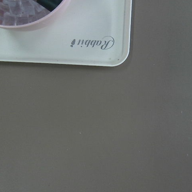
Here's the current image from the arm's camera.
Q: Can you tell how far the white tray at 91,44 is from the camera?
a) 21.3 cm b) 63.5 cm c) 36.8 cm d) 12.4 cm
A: c
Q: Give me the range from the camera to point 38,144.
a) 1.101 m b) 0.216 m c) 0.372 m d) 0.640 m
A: c
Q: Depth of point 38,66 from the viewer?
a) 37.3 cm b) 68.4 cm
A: a
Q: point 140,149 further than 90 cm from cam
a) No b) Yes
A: a
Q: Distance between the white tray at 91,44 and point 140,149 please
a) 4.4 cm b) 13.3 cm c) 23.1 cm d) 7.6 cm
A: c
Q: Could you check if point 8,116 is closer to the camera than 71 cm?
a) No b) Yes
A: b
